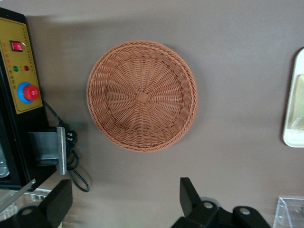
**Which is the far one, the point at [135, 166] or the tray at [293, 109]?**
the point at [135, 166]

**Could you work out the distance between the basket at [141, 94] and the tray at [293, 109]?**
40.4 cm

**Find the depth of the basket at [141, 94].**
51.0 cm

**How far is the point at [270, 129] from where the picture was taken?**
51.0 cm

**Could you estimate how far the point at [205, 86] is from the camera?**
50.0 cm

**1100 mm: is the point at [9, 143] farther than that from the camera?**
no

